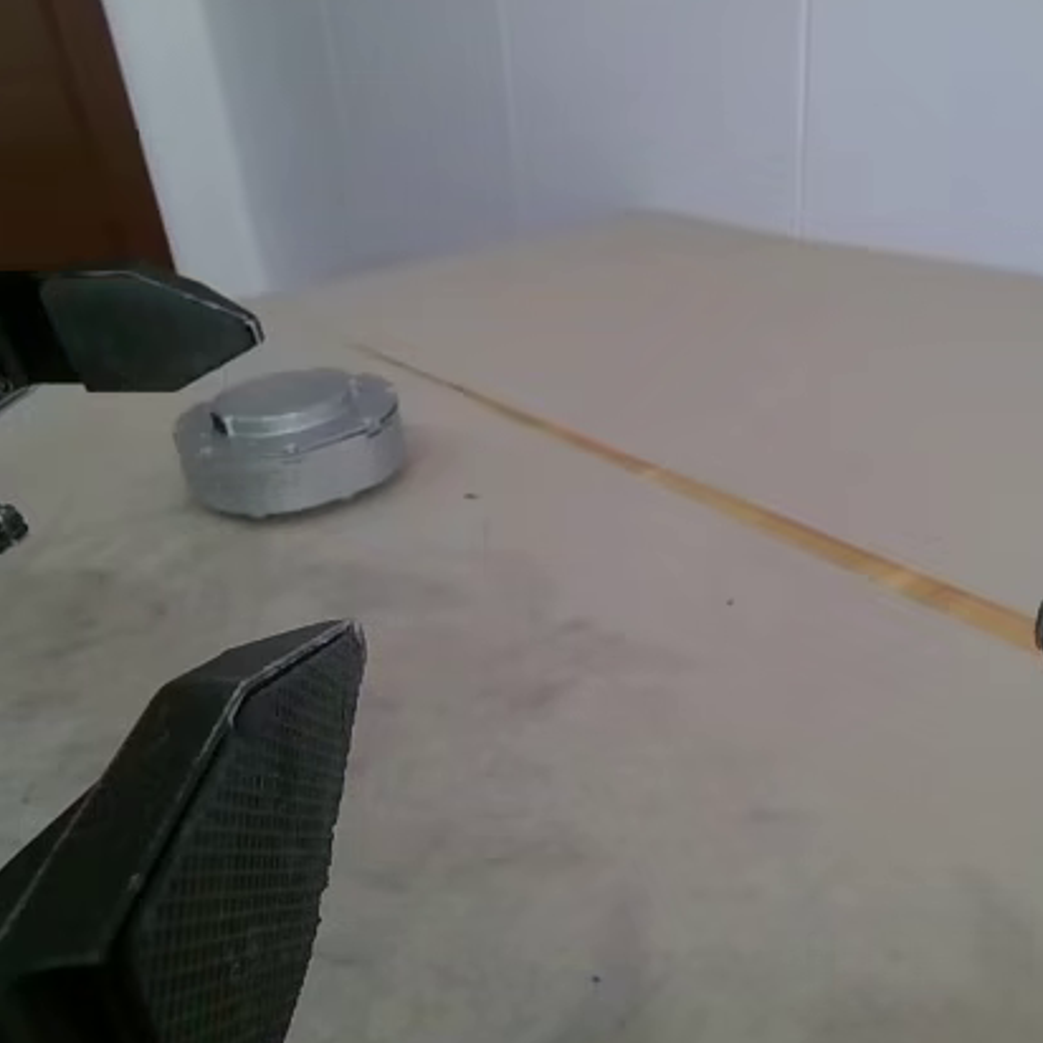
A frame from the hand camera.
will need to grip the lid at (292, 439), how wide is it 8.2 cm
